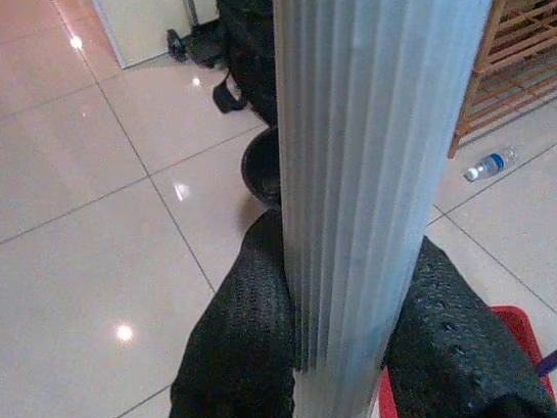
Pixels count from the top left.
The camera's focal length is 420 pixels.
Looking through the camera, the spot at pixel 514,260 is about 872 mm away.
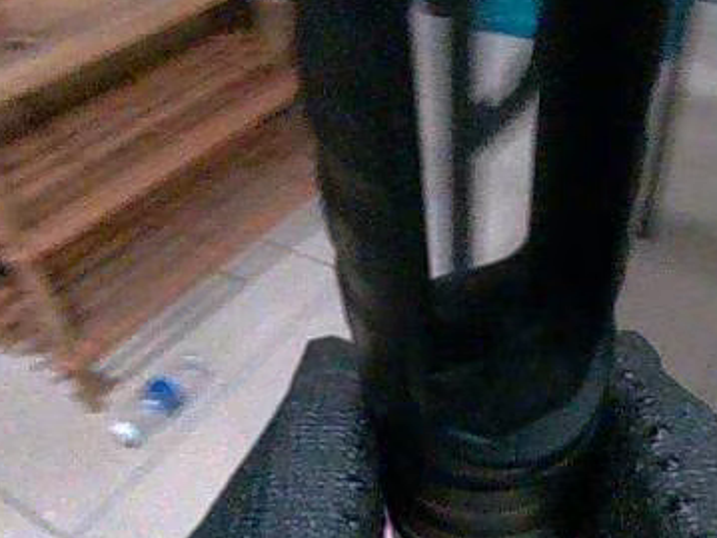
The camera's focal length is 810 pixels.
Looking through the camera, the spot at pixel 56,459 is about 1022 mm away.
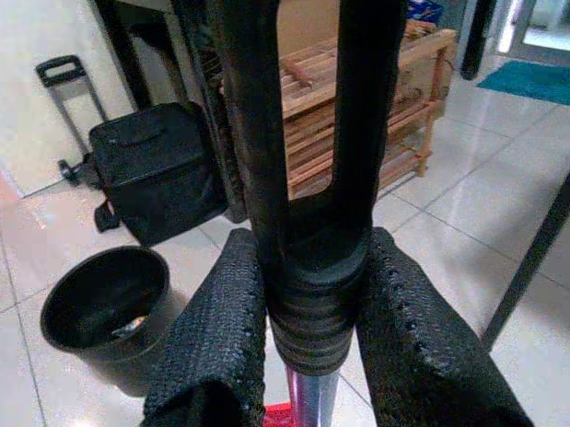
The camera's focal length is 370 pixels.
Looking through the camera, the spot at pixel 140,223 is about 1082 mm away.
